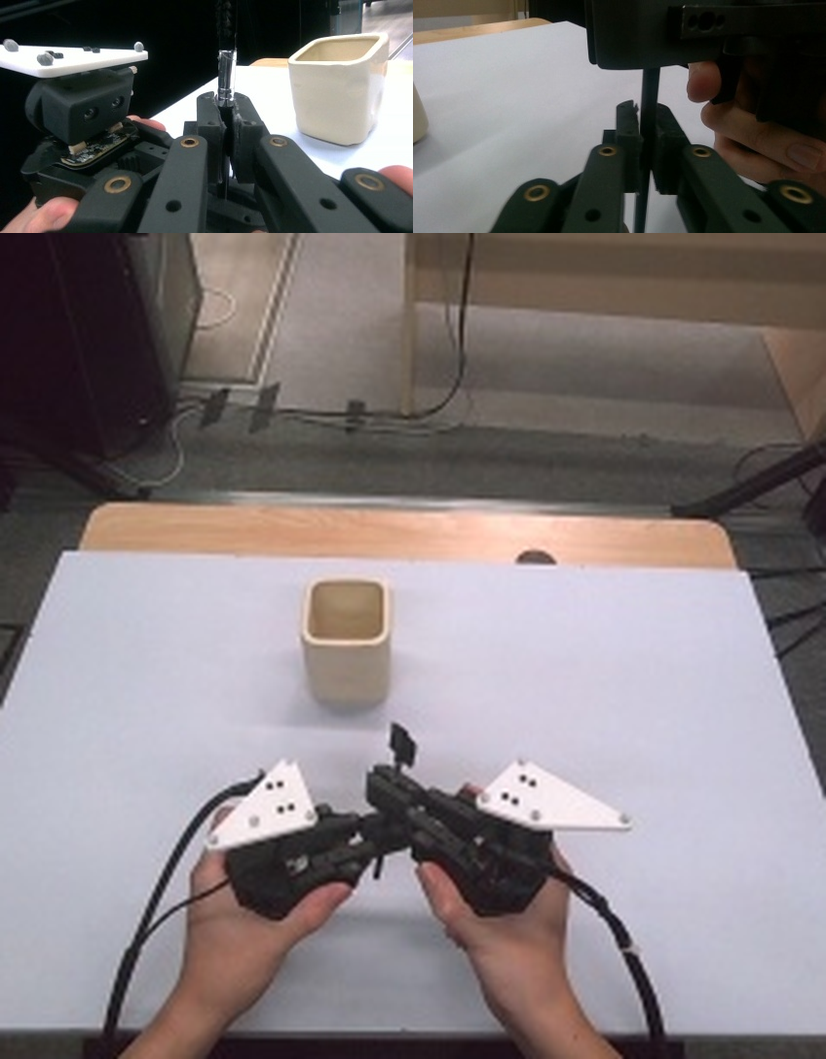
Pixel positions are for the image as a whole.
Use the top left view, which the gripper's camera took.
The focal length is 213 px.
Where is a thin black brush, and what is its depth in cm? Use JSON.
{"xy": [226, 73], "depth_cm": 9.2}
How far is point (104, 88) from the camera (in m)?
0.133
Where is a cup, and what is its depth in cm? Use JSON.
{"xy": [338, 88], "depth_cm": 21.0}
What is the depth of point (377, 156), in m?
0.227
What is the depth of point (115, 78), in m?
0.144
